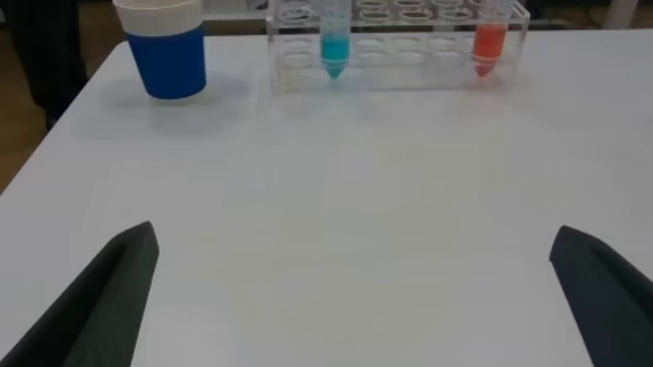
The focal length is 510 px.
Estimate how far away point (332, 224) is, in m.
0.354
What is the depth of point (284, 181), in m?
0.392
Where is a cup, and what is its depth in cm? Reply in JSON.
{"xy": [160, 10], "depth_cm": 41.9}
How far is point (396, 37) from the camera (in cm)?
58.1
